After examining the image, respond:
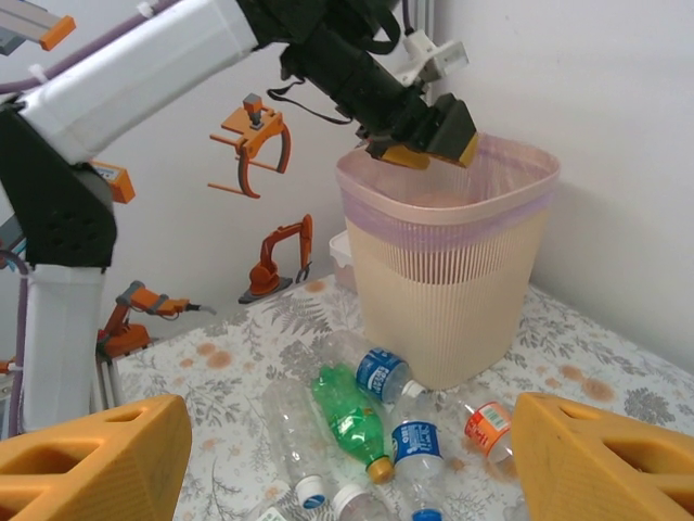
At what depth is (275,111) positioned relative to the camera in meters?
0.760

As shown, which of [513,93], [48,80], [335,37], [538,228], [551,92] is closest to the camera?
[48,80]

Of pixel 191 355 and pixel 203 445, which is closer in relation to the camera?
pixel 203 445

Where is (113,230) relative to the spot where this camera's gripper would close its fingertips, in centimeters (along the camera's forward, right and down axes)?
(25.4, -19.3, -5.8)

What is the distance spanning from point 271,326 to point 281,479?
293 mm

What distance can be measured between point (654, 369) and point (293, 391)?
52.4cm

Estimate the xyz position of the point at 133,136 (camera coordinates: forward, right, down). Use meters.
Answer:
(0.658, -0.332, -0.191)

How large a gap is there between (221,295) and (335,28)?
0.606m

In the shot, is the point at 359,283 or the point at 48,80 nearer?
the point at 48,80

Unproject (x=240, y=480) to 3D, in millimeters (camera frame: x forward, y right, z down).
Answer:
(521, -133, 271)

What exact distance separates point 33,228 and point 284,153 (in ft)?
1.733

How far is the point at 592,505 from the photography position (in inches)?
2.56

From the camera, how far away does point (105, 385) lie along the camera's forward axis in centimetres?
67.5

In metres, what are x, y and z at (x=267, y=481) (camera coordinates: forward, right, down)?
(0.518, -0.099, 0.271)

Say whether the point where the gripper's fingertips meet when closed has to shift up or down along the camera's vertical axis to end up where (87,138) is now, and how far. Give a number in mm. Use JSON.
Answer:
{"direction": "up", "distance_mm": 127}

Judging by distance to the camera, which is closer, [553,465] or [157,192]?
[553,465]

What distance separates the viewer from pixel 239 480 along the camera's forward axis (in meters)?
0.521

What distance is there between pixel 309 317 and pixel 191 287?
0.791 feet

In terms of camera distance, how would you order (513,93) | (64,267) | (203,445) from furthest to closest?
1. (513,93)
2. (203,445)
3. (64,267)

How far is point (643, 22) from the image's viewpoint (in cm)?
56.7

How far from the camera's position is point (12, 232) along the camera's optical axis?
625mm

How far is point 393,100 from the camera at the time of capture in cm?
41.7

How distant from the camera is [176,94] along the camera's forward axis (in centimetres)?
34.5

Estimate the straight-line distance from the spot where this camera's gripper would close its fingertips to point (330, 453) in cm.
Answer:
50.0

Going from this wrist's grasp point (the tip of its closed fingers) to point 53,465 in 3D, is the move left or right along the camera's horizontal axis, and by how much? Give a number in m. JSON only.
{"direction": "left", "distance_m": 0.051}

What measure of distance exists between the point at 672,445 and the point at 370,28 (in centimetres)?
41.1

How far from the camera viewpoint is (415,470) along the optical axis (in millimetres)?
468
